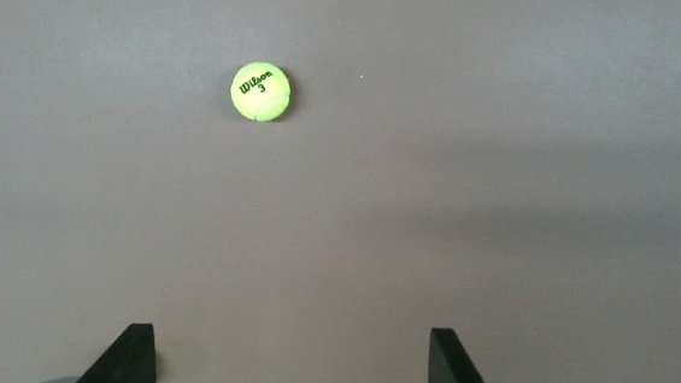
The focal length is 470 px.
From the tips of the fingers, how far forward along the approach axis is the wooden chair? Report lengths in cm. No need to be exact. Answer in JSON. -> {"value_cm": null}
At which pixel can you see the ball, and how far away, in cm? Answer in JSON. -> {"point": [262, 93], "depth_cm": 53}
